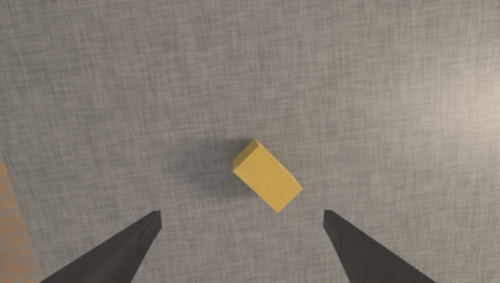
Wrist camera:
**Question:** distance camera the block @ 266,175
A) 268 millimetres
B) 410 millimetres
**Answer:** A

**Question:** Is the block @ 266,175 positioned to the left or right of the gripper in this frame?
A) right
B) left
**Answer:** A

**Question:** tool tip to pixel 346,130, distance please
A) 150 millimetres
B) 226 millimetres
**Answer:** B

**Question:** Tell me the end-effector-frame translation to pixel 150,40.
A) 117 millimetres left, then 142 millimetres up, then 163 millimetres forward
B) 117 millimetres right, then 142 millimetres up, then 163 millimetres forward
C) 117 millimetres left, then 142 millimetres down, then 163 millimetres forward
D) 117 millimetres right, then 142 millimetres down, then 163 millimetres forward
**Answer:** A

**Question:** How far do I need to slide sideways to line up with pixel 143,13?
A) 123 millimetres right
B) 123 millimetres left
**Answer:** B

